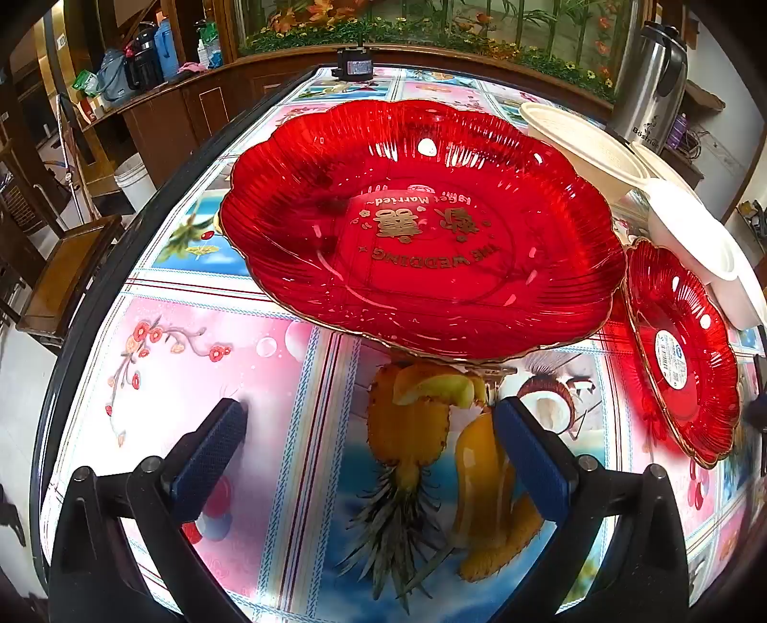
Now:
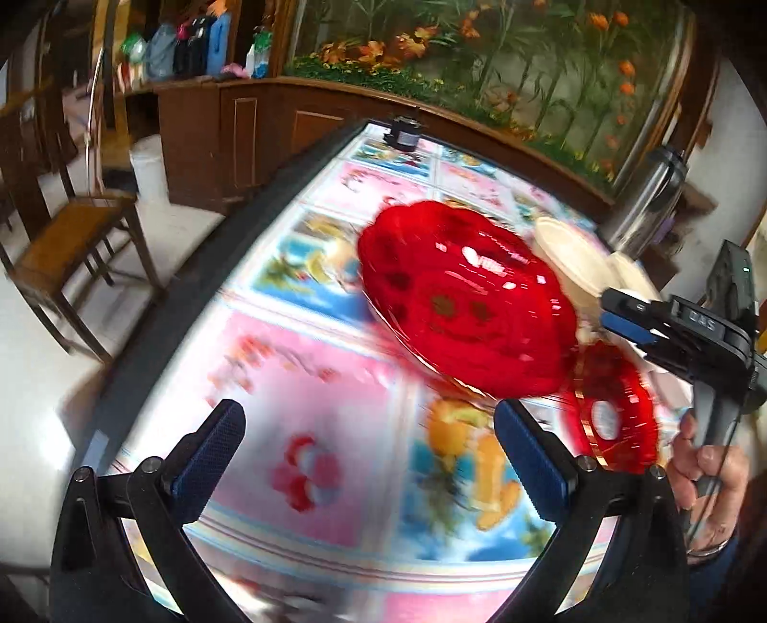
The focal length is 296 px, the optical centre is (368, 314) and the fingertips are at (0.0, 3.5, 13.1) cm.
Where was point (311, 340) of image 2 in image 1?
[205, 312]
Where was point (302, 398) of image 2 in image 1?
[188, 389]
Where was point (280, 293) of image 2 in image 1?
[180, 262]
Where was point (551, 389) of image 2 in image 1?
[589, 323]
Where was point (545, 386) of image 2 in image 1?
[578, 319]
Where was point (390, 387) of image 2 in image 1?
[306, 359]
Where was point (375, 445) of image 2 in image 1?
[279, 452]
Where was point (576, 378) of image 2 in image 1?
[627, 301]
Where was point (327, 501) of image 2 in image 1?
[217, 533]
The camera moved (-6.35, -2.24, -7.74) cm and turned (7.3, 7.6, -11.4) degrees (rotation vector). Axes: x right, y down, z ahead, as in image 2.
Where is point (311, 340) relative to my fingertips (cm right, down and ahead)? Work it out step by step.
In image 1: (205, 312)
Lens distortion: too large to triangulate
Depth by eye ≈ 20.4 cm
Right of the camera = (x - centre x) × depth / focal length = (311 - 368) × 20.4 / 296 = -3.9 cm
Down from the camera = (y - centre y) × depth / focal length = (340 - 314) × 20.4 / 296 = 1.8 cm
From the fingertips = (right, down, depth) - fingertips = (-3.9, 1.8, 20.4) - (0.0, 3.5, 13.1) = (-3.9, -1.7, 7.3) cm
Would closing now pinch that exact spot? no
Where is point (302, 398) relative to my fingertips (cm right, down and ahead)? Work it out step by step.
In image 1: (188, 389)
Lens distortion: too large to triangulate
Depth by eye ≈ 17.6 cm
Right of the camera ≈ -4.1 cm
Down from the camera ≈ 5.3 cm
From the fingertips = (right, down, depth) - fingertips = (-4.1, 5.3, 17.6) - (0.0, 3.5, 13.1) = (-4.1, 1.8, 4.5) cm
Would closing now pinch that exact spot? no
